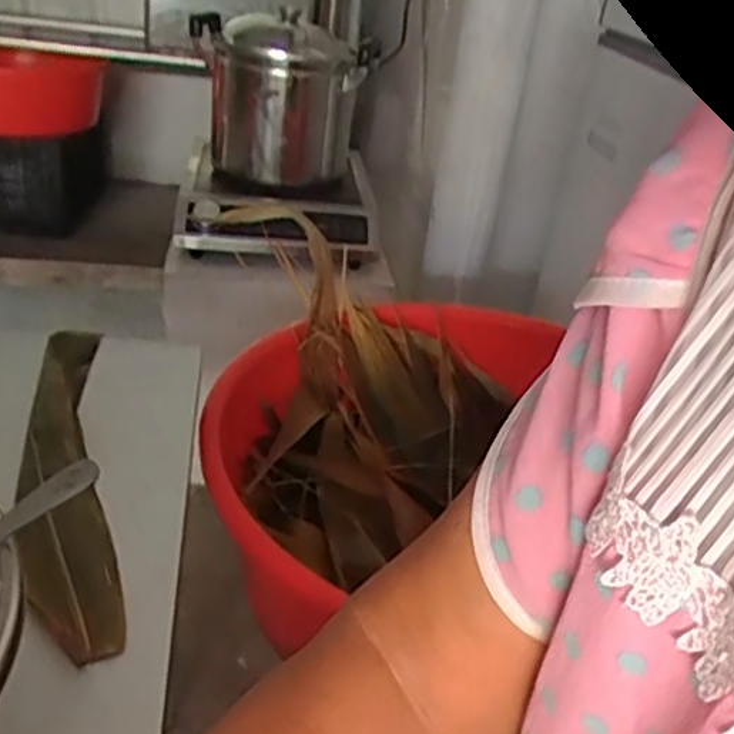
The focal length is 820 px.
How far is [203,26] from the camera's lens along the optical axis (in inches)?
53.46

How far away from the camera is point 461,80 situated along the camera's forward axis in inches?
49.96

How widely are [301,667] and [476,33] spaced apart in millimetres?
1133

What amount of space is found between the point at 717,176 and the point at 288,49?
1219mm

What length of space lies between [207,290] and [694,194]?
3.394 ft

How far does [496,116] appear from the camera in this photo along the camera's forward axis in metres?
1.330

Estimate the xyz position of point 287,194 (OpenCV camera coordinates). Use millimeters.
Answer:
(-133, -286, 1367)

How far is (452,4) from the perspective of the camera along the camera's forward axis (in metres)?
1.844

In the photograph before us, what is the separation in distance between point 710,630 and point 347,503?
673 mm

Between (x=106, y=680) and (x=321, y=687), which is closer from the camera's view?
(x=321, y=687)

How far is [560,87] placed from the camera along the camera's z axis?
57.41 inches

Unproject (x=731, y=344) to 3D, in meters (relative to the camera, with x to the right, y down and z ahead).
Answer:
(0.089, -0.006, 0.202)

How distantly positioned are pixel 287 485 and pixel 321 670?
545mm

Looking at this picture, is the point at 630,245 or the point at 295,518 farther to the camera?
the point at 295,518

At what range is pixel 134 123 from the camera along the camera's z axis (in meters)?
2.407

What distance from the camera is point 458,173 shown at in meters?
1.342

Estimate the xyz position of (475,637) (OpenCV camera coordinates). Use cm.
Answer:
(3.7, 9.3, 28.1)

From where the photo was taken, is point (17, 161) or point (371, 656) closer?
point (371, 656)

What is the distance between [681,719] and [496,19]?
1.219m

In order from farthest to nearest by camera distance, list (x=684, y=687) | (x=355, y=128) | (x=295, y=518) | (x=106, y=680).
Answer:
1. (x=355, y=128)
2. (x=295, y=518)
3. (x=106, y=680)
4. (x=684, y=687)

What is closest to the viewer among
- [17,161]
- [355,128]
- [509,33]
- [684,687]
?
[684,687]

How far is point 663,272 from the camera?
21.9 centimetres

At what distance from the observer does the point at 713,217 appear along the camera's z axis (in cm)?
21.6
